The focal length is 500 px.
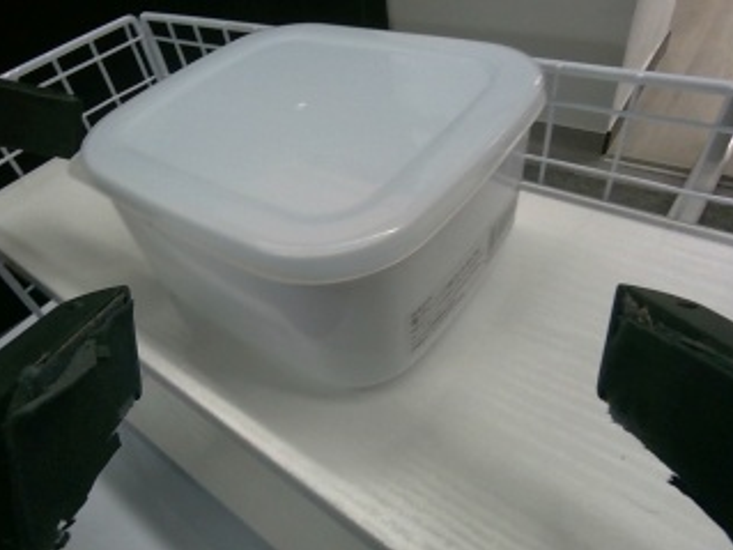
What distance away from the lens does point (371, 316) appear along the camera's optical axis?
13.2cm

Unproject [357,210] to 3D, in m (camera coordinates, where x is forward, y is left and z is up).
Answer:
(0.121, 0.002, 0.015)

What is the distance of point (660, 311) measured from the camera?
81 millimetres

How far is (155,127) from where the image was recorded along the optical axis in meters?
0.162

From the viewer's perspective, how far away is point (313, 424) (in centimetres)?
15.0

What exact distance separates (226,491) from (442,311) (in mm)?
245

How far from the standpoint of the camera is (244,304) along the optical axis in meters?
0.148

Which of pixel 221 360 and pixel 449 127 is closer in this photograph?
pixel 449 127

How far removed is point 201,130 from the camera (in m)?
0.158

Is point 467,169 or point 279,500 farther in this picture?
point 279,500

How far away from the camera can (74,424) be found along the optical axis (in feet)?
0.217

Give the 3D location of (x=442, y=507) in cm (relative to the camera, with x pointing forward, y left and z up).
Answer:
(13.0, -1.9, -6.0)

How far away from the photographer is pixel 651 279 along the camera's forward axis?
0.175 m

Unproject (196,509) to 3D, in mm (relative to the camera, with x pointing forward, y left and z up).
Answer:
(333, 117, -161)

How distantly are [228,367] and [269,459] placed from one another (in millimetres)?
38

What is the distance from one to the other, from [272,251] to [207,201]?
2.9cm

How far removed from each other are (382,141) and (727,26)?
7.981 feet

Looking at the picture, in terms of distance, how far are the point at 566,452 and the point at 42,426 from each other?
0.125m

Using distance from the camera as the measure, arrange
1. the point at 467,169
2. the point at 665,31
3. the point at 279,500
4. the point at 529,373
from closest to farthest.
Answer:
1. the point at 467,169
2. the point at 529,373
3. the point at 279,500
4. the point at 665,31

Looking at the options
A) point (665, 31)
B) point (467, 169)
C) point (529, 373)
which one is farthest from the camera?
point (665, 31)

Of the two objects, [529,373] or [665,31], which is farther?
[665,31]

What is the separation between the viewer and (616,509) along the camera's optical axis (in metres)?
0.127
